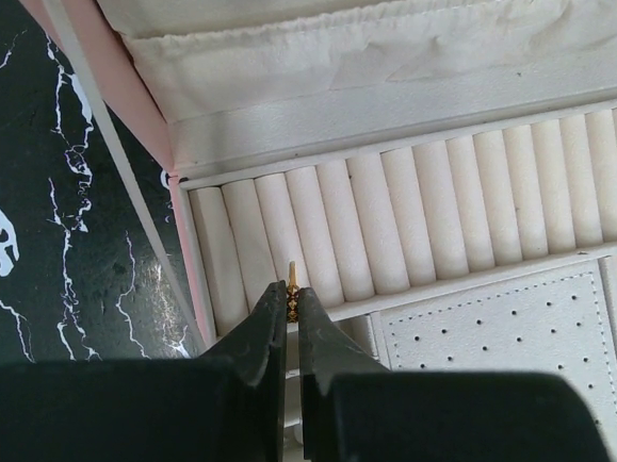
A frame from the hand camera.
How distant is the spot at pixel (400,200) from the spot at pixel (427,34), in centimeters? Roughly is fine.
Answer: That's roughly 7cm.
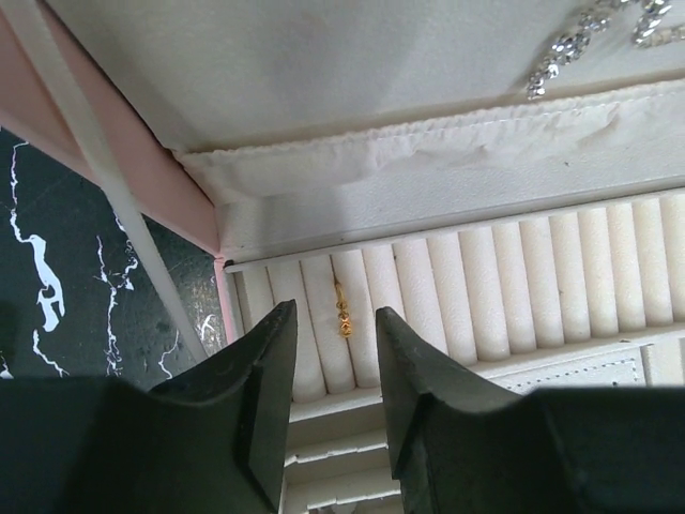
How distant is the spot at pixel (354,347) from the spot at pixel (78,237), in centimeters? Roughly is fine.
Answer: That's roughly 16cm.
